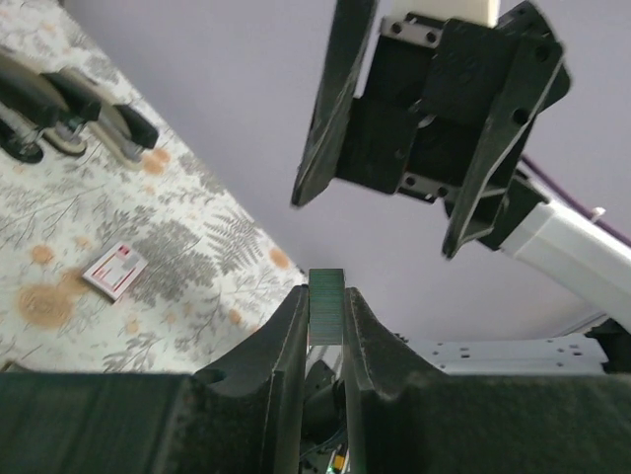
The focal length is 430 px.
Question: How do pixel [257, 266] and pixel [145, 145] compare, which is closer to the camera?
Answer: Looks like pixel [145, 145].

Question: What's the front-to-back distance from pixel [464, 74] to pixel [400, 208], relative to the camera?
Answer: Pixel [400, 208] is 49.3 cm farther back.

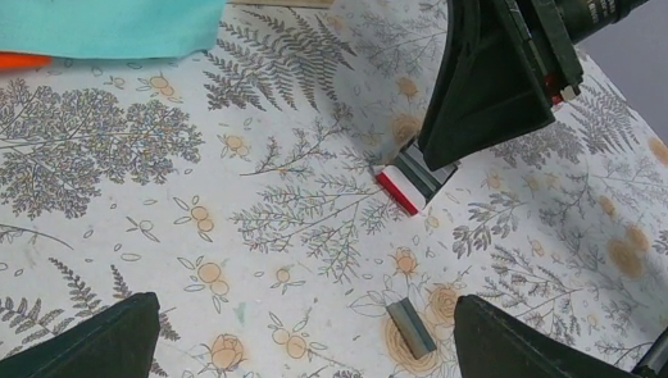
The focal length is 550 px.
Question: How do pixel [608, 272] and pixel [282, 187] compare, which is closer to the camera?
Answer: Looks like pixel [282, 187].

